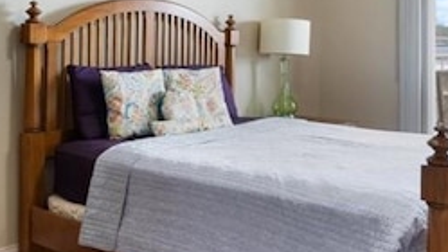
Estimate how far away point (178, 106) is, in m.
3.222
